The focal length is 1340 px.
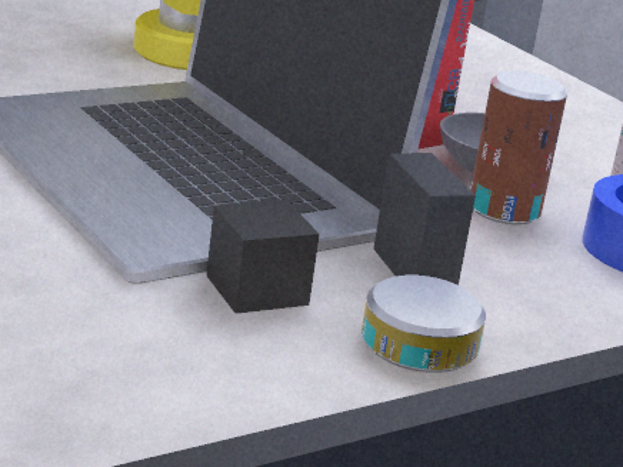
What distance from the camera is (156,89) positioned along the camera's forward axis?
1.320 m

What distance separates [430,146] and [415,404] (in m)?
0.758

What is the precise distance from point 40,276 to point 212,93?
1.282ft

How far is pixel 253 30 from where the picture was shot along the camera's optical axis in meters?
1.247

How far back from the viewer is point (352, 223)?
1093mm

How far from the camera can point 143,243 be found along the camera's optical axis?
101.3cm

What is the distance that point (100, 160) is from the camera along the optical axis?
3.752 feet

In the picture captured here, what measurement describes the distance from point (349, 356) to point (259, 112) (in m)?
0.383

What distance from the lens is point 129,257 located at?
99.0 centimetres

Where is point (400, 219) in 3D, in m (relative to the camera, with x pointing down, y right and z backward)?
(-0.011, 0.069, -1.028)

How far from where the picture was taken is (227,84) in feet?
4.221

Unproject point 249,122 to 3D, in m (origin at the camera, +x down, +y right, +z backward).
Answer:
(-0.105, -0.059, -1.259)

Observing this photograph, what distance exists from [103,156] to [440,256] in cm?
32.4

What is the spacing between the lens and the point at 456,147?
4.036ft

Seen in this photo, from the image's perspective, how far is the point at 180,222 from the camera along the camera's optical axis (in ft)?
3.461

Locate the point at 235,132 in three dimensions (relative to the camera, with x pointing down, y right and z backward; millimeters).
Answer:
(-94, -71, -1243)

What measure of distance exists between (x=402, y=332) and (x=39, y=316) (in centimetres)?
24.8
